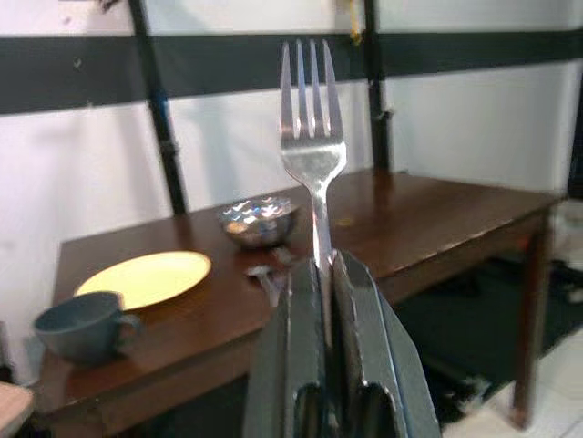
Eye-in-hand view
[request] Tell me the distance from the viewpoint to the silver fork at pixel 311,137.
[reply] About 135 mm
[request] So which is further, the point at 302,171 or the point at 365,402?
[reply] The point at 302,171
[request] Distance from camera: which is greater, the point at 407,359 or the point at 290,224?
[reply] The point at 290,224
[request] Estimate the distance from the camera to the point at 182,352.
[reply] About 421 mm
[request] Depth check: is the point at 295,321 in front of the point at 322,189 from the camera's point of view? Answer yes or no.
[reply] Yes
